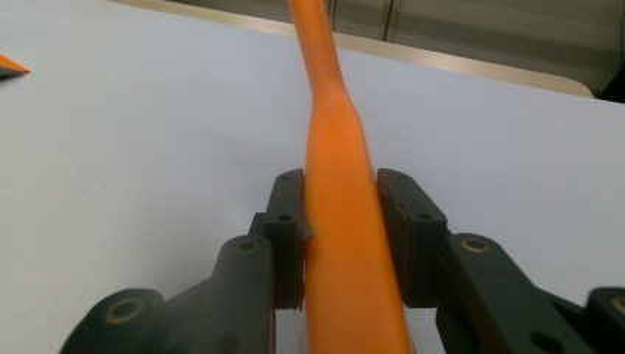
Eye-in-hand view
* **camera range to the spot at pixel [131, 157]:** 7.8 in
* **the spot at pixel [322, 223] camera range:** 3.4 in
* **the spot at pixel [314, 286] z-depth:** 3.0 in
